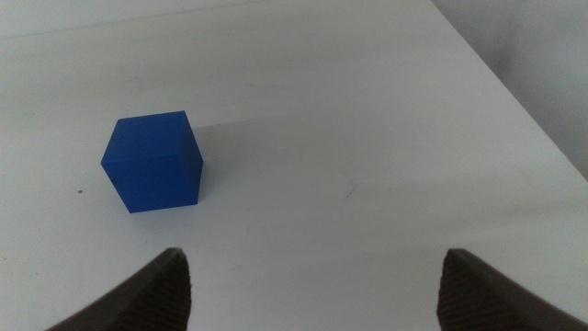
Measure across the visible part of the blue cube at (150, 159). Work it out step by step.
Real size ≈ 6.9 cm
Edges: (145, 116), (157, 209)
Size in pixels = √((157 − 145)² + (209 − 116)²) = 94 px
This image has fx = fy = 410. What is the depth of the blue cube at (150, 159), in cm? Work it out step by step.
Distance = focal length × real size ÷ size in pixels = 410 × 6.9 ÷ 94 = 30.1 cm
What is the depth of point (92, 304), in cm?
8.4
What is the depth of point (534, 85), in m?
0.525
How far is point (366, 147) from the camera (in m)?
0.340
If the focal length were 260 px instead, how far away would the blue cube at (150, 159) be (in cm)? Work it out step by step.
Distance = focal length × real size ÷ size in pixels = 260 × 6.9 ÷ 94 = 19.1 cm
